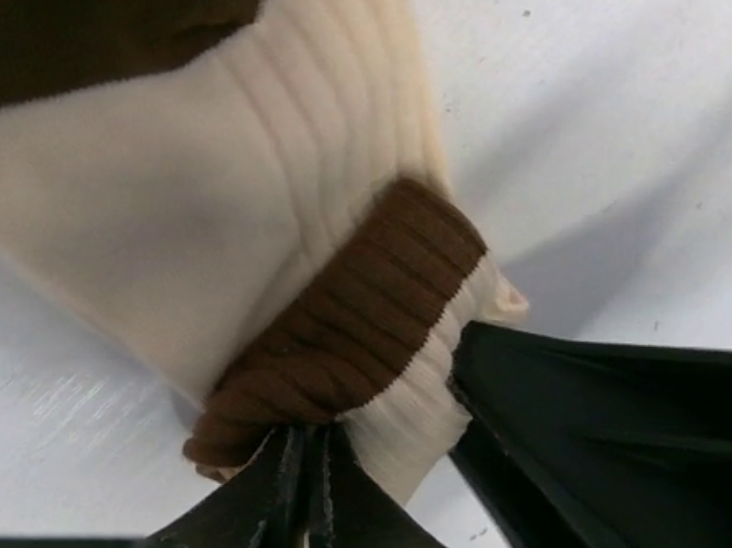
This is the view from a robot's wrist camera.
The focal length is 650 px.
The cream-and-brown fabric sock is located 0.068 m from the end effector's fingertips.
